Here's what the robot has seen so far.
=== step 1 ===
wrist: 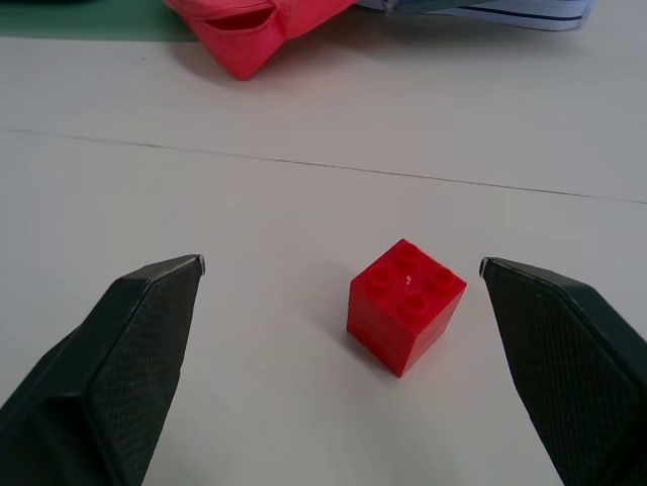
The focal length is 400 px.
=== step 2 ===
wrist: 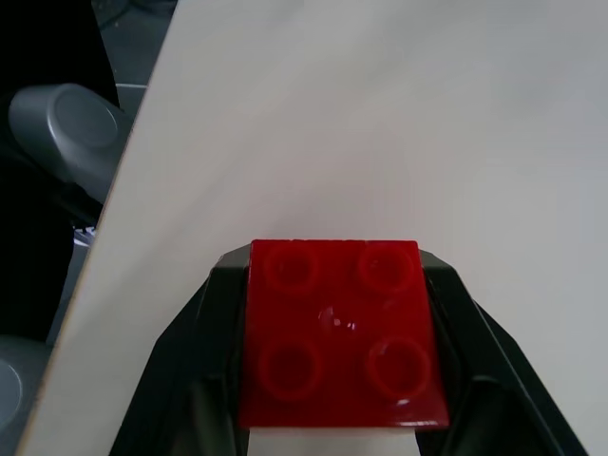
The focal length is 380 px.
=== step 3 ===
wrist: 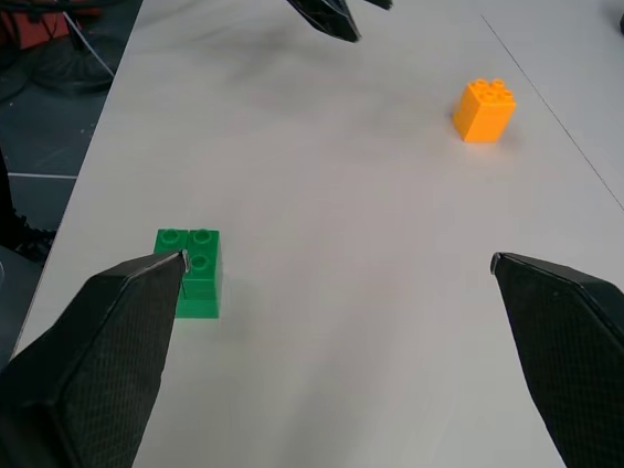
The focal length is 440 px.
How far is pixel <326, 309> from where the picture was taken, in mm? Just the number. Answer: 236
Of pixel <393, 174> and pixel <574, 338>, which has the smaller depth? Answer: pixel <574, 338>
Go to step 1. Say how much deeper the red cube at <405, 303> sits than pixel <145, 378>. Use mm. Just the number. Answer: 64
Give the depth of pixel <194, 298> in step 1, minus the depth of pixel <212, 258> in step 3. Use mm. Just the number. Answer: -109
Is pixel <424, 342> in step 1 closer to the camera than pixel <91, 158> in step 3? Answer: Yes.
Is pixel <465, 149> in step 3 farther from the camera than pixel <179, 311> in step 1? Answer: Yes.
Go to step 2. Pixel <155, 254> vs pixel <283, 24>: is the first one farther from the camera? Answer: No.
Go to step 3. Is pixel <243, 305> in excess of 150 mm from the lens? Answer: Yes.
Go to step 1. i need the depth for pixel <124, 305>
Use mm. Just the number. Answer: 66
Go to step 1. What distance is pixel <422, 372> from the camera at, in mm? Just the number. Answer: 155
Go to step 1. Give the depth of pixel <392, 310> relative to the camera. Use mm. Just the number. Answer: 135
